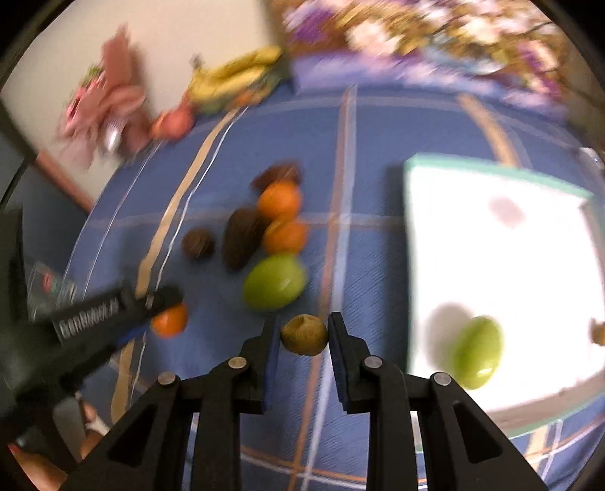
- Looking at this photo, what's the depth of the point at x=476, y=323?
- 0.114 m
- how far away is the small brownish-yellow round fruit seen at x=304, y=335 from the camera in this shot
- 0.112 m
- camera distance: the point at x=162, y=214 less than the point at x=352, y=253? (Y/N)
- N
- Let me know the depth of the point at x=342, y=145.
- 0.250 m
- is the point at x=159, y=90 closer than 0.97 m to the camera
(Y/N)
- Y
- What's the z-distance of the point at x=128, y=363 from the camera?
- 0.201 m
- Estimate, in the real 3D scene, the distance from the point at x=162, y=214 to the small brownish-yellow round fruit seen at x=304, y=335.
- 0.293 m
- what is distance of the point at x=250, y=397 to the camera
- 0.066 m
